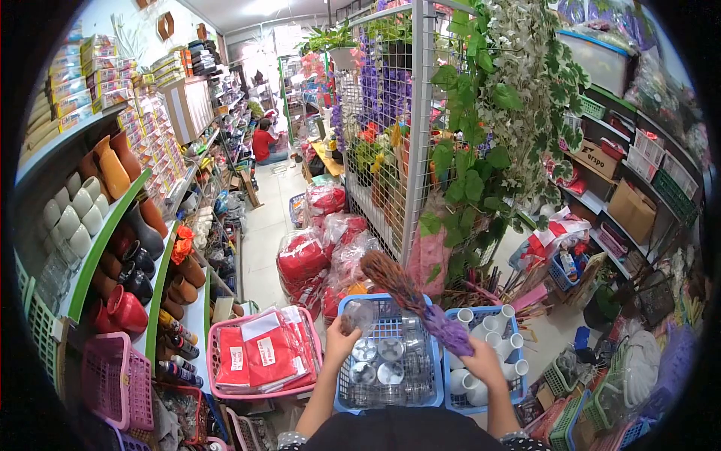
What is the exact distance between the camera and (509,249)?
186.1cm

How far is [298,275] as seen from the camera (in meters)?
1.481

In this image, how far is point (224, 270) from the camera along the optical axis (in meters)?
1.632

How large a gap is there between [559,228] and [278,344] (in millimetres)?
2059

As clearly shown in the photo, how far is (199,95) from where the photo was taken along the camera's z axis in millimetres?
1638

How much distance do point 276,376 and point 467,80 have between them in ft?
3.375

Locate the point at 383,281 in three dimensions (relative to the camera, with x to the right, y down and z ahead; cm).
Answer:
(3.8, 11.9, 46.7)

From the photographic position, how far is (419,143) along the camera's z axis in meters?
0.640

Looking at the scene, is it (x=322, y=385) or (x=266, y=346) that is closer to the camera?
(x=322, y=385)

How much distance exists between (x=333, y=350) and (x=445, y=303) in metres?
0.788

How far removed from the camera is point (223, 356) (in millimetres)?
650

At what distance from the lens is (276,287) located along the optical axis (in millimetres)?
2071

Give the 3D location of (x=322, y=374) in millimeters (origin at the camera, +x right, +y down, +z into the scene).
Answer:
(-88, 310, 391)

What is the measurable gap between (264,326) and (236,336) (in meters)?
0.154

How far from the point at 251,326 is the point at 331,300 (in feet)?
2.065

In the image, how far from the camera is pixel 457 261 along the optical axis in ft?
2.908

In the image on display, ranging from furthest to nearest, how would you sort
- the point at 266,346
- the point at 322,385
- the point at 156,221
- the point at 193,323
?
the point at 193,323
the point at 156,221
the point at 266,346
the point at 322,385

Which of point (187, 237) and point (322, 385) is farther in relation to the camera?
point (187, 237)

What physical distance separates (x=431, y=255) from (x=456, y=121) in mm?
488

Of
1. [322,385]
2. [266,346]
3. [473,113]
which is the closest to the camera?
[322,385]

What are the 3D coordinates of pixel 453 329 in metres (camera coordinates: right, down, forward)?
(0.177, 0.213, 0.406)

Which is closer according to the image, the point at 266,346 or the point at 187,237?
the point at 266,346

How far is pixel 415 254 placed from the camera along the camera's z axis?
90.1cm
